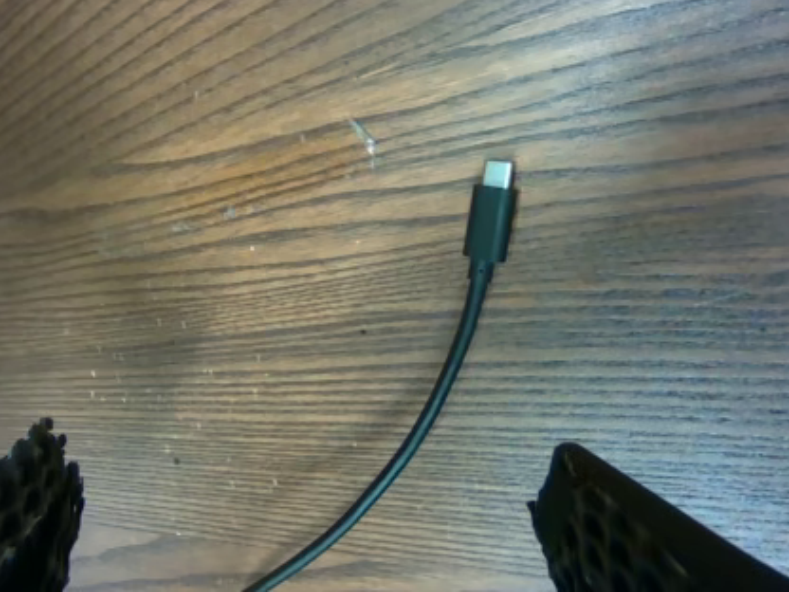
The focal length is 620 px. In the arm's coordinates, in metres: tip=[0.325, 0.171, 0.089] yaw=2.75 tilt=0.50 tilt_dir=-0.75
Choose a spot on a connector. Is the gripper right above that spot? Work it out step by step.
Connector: at (492, 203)
Spot straight below the gripper: (467, 302)
Gap right in the picture ≈ 0.005 m
Gap up in the picture ≈ 0.028 m
Picture right, in the arm's axes = (cos(yaw), sin(yaw)) = (cos(2.75), sin(2.75)) = (-0.924, 0.382)
Picture up, in the arm's axes = (-sin(yaw), cos(yaw)) = (-0.382, -0.924)
Move = gap right × picture right + gap up × picture up = 0.005 × (-0.924, 0.382) + 0.028 × (-0.382, -0.924) = (-0.015, -0.024) m
Goal = tip + move = (0.325, 0.171) + (-0.015, -0.024) = (0.310, 0.147) m
Distance to move = √((-0.015)² + (-0.024)²) = 0.028 m
Lined up (within 0.02 m)? 0.028 ≥ 0.02, so no
